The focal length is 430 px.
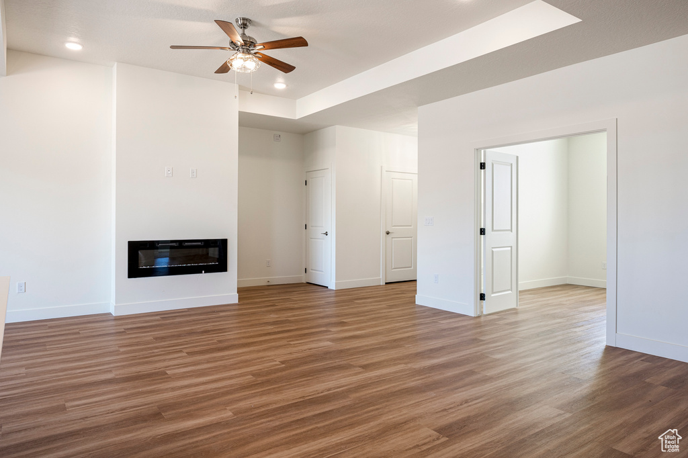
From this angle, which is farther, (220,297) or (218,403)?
(220,297)

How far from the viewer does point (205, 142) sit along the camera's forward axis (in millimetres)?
5527

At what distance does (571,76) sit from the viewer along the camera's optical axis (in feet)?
13.4

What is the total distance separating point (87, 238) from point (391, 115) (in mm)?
4294

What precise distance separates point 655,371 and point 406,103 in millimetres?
3903

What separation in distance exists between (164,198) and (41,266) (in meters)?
1.50

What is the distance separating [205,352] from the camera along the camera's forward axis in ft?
11.9

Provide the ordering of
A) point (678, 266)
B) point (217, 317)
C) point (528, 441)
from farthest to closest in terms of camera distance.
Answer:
point (217, 317) → point (678, 266) → point (528, 441)

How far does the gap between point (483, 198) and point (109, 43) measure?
14.5ft

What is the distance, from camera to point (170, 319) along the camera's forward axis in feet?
15.7

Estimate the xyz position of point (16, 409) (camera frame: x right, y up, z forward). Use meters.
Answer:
(-1.89, -1.05, 2.48)

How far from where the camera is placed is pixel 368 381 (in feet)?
9.75

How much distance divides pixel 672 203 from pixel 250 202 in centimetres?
565

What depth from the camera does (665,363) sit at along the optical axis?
3363 mm

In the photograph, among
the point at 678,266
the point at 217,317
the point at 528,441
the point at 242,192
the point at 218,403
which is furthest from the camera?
the point at 242,192

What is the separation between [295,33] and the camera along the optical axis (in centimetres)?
412

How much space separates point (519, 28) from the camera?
11.8 feet

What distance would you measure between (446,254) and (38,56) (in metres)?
5.22

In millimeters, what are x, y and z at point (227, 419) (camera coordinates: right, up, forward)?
(-648, -1058, 2387)

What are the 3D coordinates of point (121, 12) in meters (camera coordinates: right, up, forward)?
(-1.93, 1.89, 3.74)

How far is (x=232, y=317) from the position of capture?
4934mm

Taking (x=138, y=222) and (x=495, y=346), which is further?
(x=138, y=222)

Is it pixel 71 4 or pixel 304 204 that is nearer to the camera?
pixel 71 4
